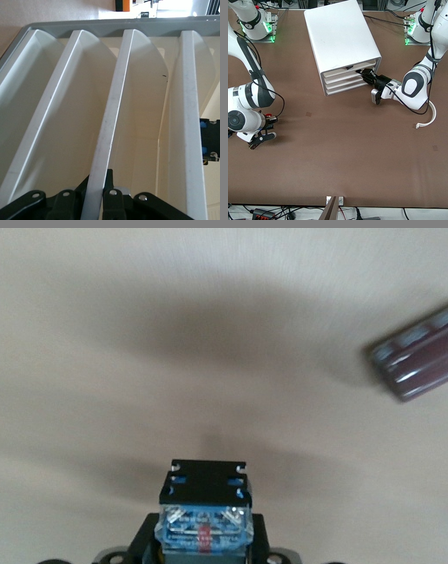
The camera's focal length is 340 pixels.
From the viewpoint of this photo, point (164, 266) is 6.3 inches away.
Seen from the camera, the red button near (205, 527) lies at a depth of 5.0 inches.
Comparing point (23, 367) with point (369, 250), the object at greater depth is point (23, 367).
Point (61, 302) appears at a camera distance of 6.6 inches.
The 3D distance between point (369, 250) and the red button near (205, 527) comes to 5.5 inches.
Looking at point (328, 504) and point (161, 261), the camera sits closer to point (161, 261).
